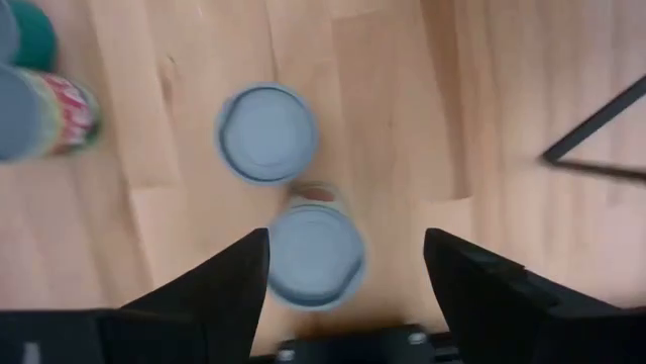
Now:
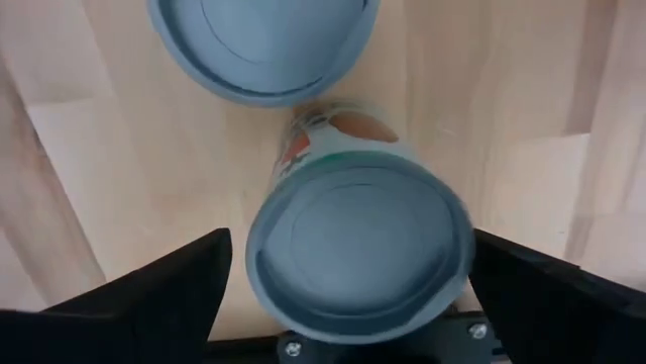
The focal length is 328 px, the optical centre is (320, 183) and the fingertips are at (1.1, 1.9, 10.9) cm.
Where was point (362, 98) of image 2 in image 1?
[325, 181]
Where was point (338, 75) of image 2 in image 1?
[303, 167]
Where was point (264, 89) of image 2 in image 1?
[266, 177]
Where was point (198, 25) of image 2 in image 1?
[235, 145]
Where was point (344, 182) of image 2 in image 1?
[301, 221]
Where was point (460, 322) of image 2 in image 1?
[404, 330]
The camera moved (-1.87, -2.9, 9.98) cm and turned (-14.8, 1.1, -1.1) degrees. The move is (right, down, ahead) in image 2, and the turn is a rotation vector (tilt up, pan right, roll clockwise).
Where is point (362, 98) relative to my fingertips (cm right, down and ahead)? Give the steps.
In image 1: (325, 181)
Lens distortion: small
Without the rotation = (325, 181) rotated by (14.8, -1.1, 1.1) degrees = (320, 94)
Shift in x = 320 − 362 = -42 px
Pixels from centre = 320 − 320 = 0 px
Depth = (focal length × move right − pixels from centre × move ahead) ÷ shift = (328 × (-1.87) − 0 × 9.98) ÷ (-42) = (-613.36 − 0) ÷ (-42) = -613.36 ÷ (-42) = 14.6 cm
Right of the camera = (x − centre x) × depth ÷ focal length = (362 − 320) × 14.6 ÷ 328 = 1.9 cm
Down from the camera = (y − centre y) × depth ÷ focal length = (98 − 183) × 14.6 ÷ 328 = -3.8 cm
Offset = (right, down, depth) − fingertips = (1.9, -3.8, 14.6) − (1.1, 1.9, 10.9) = (0.8, -5.7, 3.7) cm
If I closed now, would that point be between the fingertips? no
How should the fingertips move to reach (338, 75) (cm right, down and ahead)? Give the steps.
In image 1: (303, 167)
Lens distortion: small
Without the rotation = (303, 167) rotated by (14.8, -1.1, 1.1) degrees = (297, 79)
Shift in x = 297 − 338 = -41 px
Pixels from centre = 297 − 320 = -23 px
Depth = (focal length × move right − pixels from centre × move ahead) ÷ shift = (328 × (-1.87) − (-23) × 9.98) ÷ (-41) = (-613.36 − (-229.54)) ÷ (-41) = -383.82 ÷ (-41) = 9.4 cm
Right of the camera = (x − centre x) × depth ÷ focal length = (338 − 320) × 9.4 ÷ 328 = 0.5 cm
Down from the camera = (y − centre y) × depth ÷ focal length = (75 − 183) × 9.4 ÷ 328 = -3.1 cm
Offset = (right, down, depth) − fingertips = (0.5, -3.1, 9.4) − (1.1, 1.9, 10.9) = (-0.6, -5.0, -1.5) cm
If I closed now, would that point be between the fingertips? no
